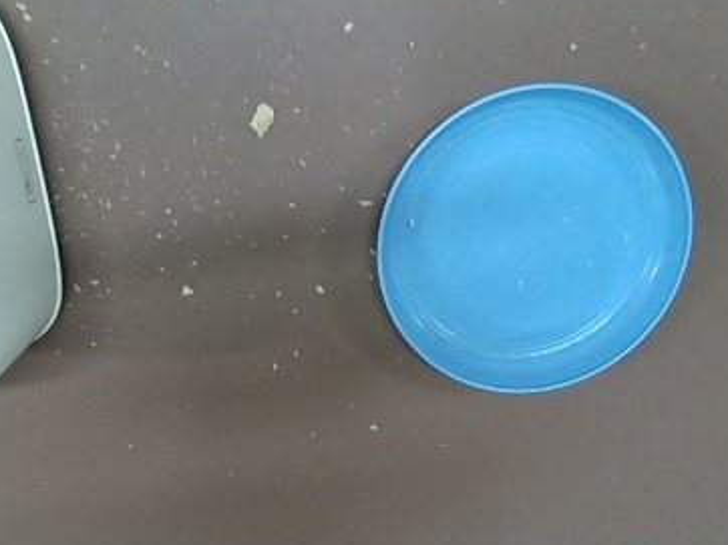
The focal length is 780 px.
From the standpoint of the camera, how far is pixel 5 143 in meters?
0.417

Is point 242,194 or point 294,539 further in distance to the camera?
point 294,539

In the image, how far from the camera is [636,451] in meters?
0.580

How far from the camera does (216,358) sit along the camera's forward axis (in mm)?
529

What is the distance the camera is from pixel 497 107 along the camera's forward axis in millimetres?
491

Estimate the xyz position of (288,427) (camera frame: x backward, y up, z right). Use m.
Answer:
(-0.548, -0.111, -0.054)

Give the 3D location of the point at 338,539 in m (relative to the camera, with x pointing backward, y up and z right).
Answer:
(-0.577, -0.203, -0.019)

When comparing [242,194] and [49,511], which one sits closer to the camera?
[242,194]

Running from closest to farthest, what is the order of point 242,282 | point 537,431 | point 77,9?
point 77,9, point 242,282, point 537,431

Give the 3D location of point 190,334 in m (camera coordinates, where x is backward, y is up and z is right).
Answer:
(-0.523, -0.043, -0.119)

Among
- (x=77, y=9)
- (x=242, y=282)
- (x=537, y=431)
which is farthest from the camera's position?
(x=537, y=431)

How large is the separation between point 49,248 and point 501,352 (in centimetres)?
30.5

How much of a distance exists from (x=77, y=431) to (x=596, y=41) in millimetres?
427

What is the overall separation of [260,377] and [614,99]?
0.283 metres

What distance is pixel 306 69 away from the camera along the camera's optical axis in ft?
1.597

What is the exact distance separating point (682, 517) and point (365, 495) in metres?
0.242

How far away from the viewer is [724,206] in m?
0.537

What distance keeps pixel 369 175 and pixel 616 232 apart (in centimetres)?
16.5

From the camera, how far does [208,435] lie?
0.544 meters

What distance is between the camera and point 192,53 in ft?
1.564

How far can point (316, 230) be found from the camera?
0.513 meters

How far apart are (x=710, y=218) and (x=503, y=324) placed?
0.149 meters
